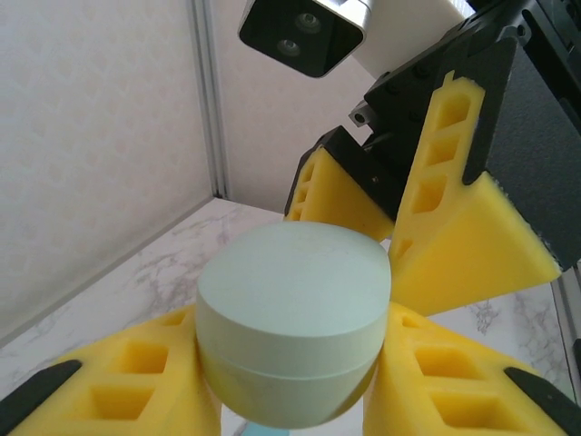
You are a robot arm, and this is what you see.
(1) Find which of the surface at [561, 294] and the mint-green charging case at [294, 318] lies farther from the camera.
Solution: The surface at [561, 294]
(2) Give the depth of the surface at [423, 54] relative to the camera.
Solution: ~12.9 cm
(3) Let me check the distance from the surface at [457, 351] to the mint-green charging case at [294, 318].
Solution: ~3.3 cm
